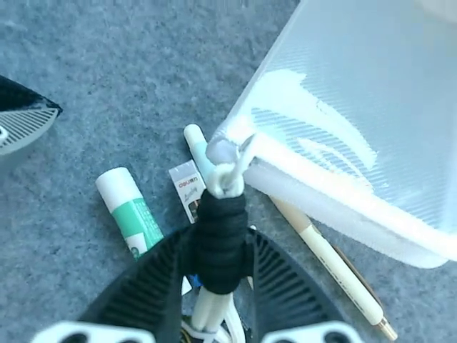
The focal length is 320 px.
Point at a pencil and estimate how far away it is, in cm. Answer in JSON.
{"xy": [333, 266], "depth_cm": 18.2}
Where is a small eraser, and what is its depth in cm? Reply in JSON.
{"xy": [188, 188], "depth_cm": 18.3}
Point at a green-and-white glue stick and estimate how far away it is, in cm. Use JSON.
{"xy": [131, 215], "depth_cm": 17.5}
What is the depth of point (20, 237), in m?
0.185
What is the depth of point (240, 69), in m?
0.222
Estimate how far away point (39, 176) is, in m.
0.195
